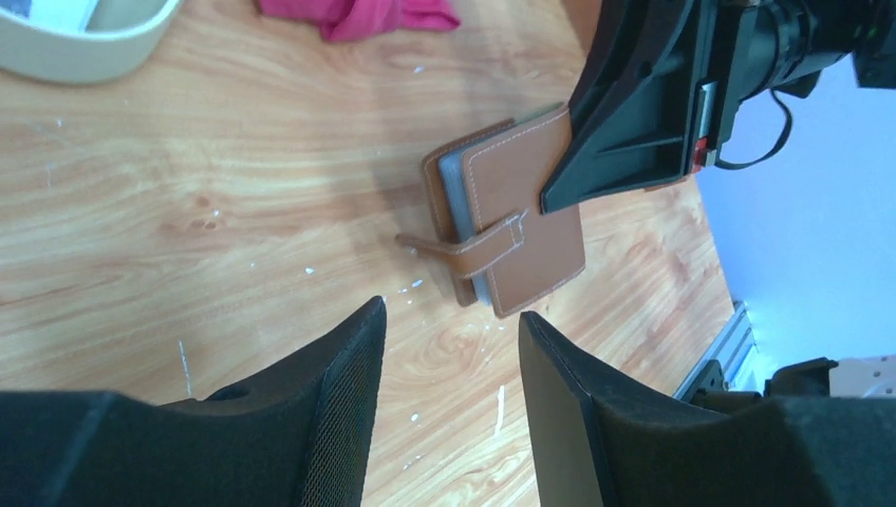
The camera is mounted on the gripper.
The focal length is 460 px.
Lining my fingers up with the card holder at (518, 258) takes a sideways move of 1.3 inches right.
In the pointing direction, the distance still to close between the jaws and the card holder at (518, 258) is 3.0 inches.
